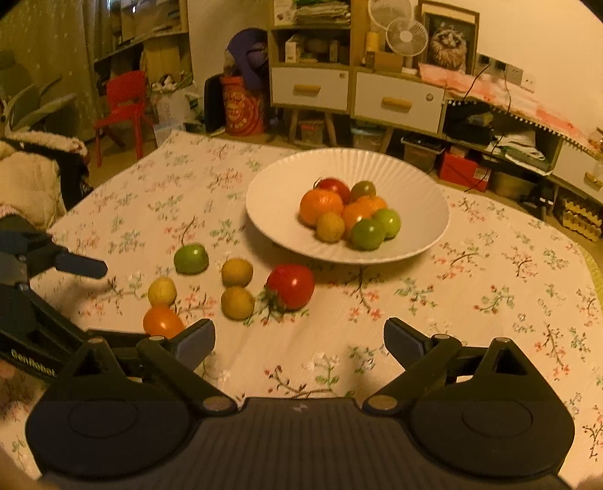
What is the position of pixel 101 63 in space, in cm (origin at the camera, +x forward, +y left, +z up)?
(142.8, 161.5, 157.9)

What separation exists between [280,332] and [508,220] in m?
0.337

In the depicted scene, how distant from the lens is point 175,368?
66 millimetres

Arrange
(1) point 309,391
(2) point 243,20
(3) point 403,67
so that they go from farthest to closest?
(2) point 243,20, (3) point 403,67, (1) point 309,391

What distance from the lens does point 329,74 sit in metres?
0.996

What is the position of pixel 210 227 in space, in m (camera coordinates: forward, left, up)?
(0.306, 0.100, 0.033)

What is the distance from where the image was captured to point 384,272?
9.88 inches

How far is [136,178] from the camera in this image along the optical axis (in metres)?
0.410

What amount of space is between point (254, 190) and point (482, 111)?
3.396 ft

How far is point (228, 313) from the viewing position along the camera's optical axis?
213 millimetres

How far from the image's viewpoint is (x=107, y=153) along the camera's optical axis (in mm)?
1448

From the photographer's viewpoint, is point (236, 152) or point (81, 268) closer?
point (81, 268)

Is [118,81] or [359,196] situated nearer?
[359,196]

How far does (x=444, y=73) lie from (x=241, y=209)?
108.1 cm

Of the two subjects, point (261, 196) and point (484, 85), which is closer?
point (261, 196)

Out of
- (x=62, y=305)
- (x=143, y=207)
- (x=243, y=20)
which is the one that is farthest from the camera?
(x=243, y=20)

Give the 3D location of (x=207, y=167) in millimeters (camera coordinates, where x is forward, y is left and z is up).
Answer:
(417, 147, 143)

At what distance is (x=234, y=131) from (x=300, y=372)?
1499mm

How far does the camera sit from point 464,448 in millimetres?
36

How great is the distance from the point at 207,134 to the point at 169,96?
14.27 inches

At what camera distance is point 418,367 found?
7.1cm

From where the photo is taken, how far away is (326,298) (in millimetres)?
230

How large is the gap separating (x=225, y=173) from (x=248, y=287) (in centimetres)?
21.8
